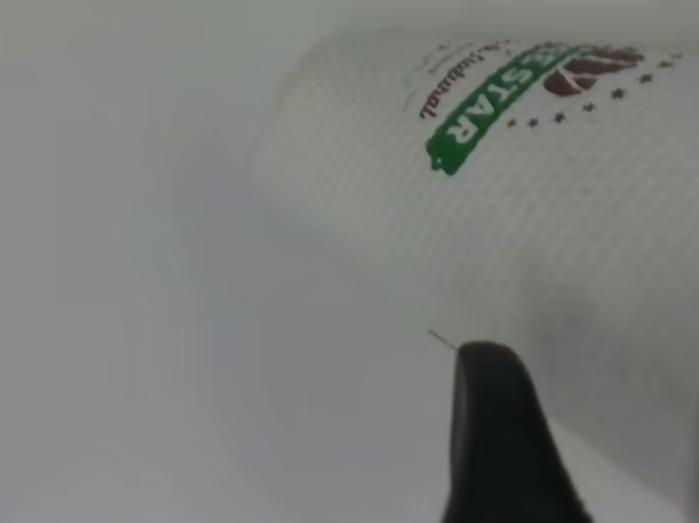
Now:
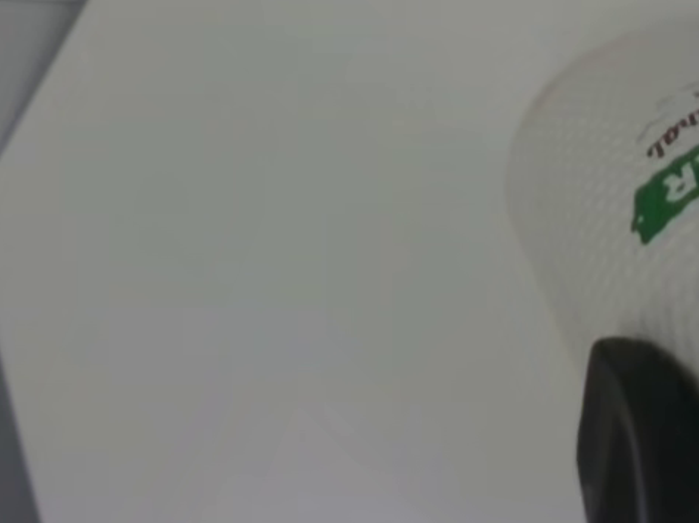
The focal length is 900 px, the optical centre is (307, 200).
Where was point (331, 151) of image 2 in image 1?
[149, 104]
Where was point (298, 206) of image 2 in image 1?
[111, 155]
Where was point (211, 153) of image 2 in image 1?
[22, 96]
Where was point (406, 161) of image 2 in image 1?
[222, 120]
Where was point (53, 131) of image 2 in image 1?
out of view
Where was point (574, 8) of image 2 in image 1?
[382, 1]
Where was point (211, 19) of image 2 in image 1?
out of view
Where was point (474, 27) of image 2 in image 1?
[295, 6]
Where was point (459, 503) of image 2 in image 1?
[241, 429]
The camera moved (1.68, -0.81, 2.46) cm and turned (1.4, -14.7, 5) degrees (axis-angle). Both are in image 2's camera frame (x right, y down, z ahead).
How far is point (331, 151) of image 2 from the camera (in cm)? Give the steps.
Same point in image 1: (149, 104)
Lens distortion: small
With the camera's turn undone = (149, 104) rotated by (-1.4, 14.7, -5) degrees = (375, 131)
Parallax in x = 375 - 331 = 44 px
Pixels from centre = 375 - 307 = 68 px
Depth = (focal length * move right - pixels from centre * move ahead) / parallax = (900 * 1.68 - 68 * 2.46) / 44 = (1512 - 167.28) / 44 = 1344.72 / 44 = 30.6 cm
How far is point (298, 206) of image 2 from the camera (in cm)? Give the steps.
Same point in image 1: (111, 155)
Lens distortion: small
With the camera's turn undone = (111, 155) rotated by (-1.4, 14.7, -5) degrees = (343, 185)
Parallax in x = 343 - 298 = 45 px
Pixels from centre = 343 - 307 = 36 px
Depth = (focal length * move right - pixels from centre * move ahead) / parallax = (900 * 1.68 - 36 * 2.46) / 45 = (1512 - 88.56) / 45 = 1423.44 / 45 = 31.6 cm
